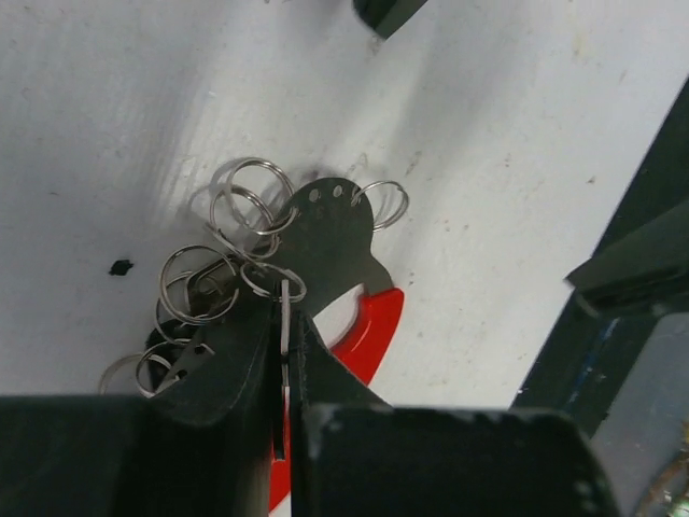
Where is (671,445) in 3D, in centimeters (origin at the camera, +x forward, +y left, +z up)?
(50.4, -33.4, -19.2)

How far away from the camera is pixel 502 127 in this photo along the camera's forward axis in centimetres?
19.8

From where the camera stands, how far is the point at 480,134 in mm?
192

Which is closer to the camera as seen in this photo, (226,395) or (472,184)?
(226,395)

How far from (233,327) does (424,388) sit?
0.117 m

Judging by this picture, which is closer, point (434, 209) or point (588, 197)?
point (434, 209)

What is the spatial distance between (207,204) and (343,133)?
0.051 m

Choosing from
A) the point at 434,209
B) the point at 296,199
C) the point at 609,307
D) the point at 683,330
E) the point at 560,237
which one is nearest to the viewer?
the point at 609,307

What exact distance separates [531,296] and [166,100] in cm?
20.8

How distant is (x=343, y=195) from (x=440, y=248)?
6.0 centimetres

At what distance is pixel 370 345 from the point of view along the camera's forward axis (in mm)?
191

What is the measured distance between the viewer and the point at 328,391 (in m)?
0.082

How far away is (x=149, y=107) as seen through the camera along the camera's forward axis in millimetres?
117

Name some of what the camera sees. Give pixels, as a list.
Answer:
- thin pale silvery key (284,308)

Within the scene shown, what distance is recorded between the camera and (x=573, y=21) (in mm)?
201

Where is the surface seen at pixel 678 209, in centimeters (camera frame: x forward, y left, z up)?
(10.2, -6.9, 1.0)

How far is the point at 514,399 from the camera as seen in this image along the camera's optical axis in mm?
283

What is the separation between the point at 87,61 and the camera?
10.6 centimetres
